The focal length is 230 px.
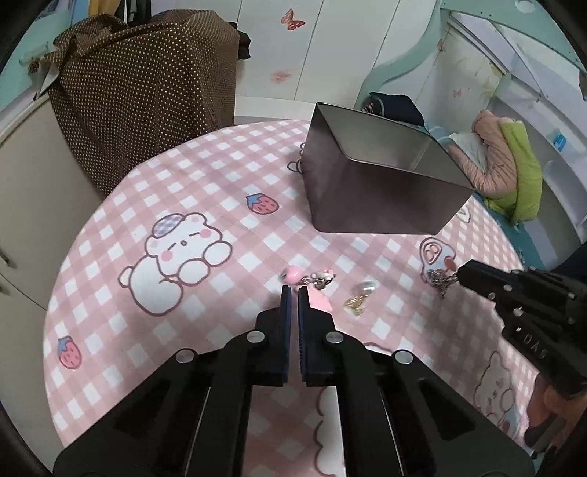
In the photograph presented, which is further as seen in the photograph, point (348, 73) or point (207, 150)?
point (348, 73)

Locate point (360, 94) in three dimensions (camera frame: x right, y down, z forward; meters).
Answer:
(0.401, -0.854, 1.120)

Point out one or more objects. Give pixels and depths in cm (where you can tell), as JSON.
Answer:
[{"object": "pink checked tabletop", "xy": [220, 190], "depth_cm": 18.0}, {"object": "chain", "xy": [440, 281]}, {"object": "pink charm keychain", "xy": [312, 284]}]

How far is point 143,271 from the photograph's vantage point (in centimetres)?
12.5

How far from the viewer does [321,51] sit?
90.6 cm

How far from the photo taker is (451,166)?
0.594 feet

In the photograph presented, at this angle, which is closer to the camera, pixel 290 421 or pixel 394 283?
pixel 290 421

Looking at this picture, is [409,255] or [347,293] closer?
[347,293]

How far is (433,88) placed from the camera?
3.482ft

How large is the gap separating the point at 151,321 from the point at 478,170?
1.465 meters

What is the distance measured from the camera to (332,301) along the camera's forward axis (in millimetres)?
142

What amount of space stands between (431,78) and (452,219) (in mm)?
1455

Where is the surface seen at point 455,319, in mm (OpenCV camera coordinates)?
(139, 71, 148)

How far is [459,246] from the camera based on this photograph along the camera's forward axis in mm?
205

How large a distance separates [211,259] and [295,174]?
0.117m

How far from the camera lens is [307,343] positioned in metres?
0.079

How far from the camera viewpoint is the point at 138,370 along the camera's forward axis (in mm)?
88

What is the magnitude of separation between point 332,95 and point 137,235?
4.428ft
